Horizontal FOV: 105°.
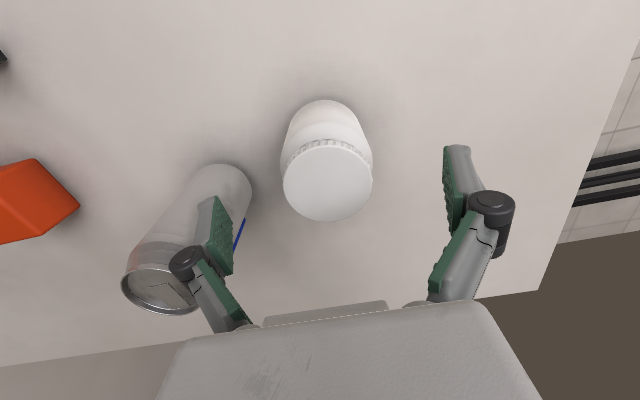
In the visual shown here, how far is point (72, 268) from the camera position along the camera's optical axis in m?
0.328

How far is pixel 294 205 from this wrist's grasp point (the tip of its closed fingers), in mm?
25

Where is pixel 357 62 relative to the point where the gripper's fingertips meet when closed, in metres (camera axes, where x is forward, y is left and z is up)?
(0.037, -0.024, 0.100)

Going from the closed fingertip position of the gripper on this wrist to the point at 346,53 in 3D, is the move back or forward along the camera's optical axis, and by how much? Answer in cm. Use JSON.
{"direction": "forward", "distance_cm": 3.3}

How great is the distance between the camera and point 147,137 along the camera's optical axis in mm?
228

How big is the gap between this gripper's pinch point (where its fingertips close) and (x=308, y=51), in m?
0.112

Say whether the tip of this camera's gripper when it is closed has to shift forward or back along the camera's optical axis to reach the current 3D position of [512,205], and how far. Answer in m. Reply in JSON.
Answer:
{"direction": "back", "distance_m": 0.066}

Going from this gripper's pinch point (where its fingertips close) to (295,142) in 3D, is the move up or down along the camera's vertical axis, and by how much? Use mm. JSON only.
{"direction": "up", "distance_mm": 29}

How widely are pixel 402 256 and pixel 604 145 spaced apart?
148.8 cm

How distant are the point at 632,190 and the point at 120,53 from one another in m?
2.002

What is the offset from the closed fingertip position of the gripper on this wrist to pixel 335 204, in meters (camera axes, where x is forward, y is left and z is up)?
(0.004, -0.005, -0.011)

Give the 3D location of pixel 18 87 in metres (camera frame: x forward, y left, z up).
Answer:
(0.203, 0.246, 0.092)

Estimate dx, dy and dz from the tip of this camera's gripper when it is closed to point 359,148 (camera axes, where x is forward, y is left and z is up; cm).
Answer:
(0.1, -2.0, 2.5)

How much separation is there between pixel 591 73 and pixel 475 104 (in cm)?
8.9

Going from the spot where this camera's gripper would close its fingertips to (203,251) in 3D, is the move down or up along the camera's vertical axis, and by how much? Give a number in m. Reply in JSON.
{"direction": "down", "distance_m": 0.032}

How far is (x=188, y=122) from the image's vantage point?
0.221 meters

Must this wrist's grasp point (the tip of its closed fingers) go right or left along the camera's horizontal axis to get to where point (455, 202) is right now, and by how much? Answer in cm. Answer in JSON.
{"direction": "right", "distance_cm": 5.3}

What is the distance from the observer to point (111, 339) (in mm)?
433

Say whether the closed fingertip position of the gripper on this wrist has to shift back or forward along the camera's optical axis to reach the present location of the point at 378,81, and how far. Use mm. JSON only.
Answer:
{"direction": "forward", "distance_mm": 45}

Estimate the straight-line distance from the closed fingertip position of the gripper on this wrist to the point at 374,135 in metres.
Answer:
0.098
